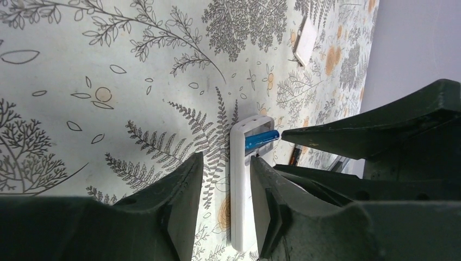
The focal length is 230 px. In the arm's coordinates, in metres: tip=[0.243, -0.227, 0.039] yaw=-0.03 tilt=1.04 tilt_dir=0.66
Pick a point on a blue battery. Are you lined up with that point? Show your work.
Blue battery: at (255, 141)
Going straight down, the gripper lands at: (193, 151)
Offset right in the image ≈ 0.057 m
Offset up in the image ≈ -0.004 m
Image right, in the arm's axes = (cos(yaw), sin(yaw)) = (cos(-0.03), sin(-0.03)) = (1.000, -0.030)
Image up, in the arm's axes = (-sin(yaw), cos(yaw)) = (0.030, 1.000)
Move = offset right × image right + offset up × image up = 0.057 × (1.000, -0.030) + (-0.004) × (0.030, 1.000) = (0.057, -0.006) m
Target = tip + move = (0.243, -0.227) + (0.057, -0.006) = (0.300, -0.233) m
Length of the move = √(0.057² + (-0.006)²) = 0.057 m
Lined up (within 0.02 m)? 0.057 ≥ 0.02, so no
